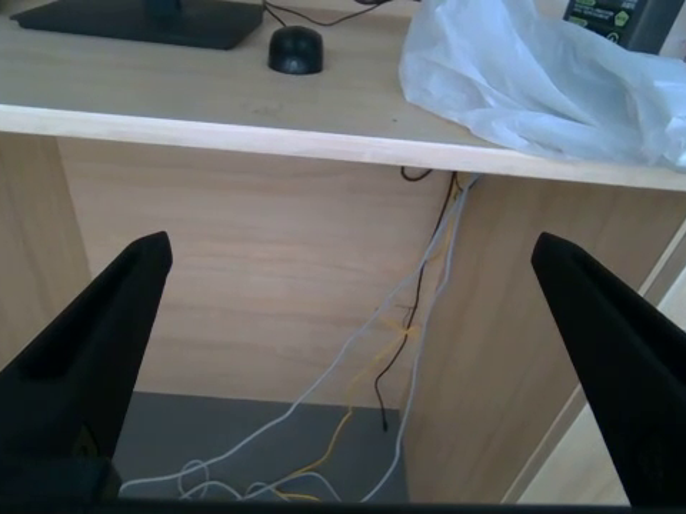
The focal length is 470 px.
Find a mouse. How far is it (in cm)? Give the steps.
Position in the image: (297, 44)
Endpoints: (269, 50), (322, 50)
Size in the image = 322 - 269 = 53 px
Physical size ≈ 4.7 cm
Depth = focal length * physical size / size in the image = 470 * 4.7 / 53 = 41.7 cm
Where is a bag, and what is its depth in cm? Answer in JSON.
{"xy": [565, 97], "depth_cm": 28.6}
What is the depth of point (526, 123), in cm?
29.6
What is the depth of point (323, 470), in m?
1.092
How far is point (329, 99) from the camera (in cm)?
36.6
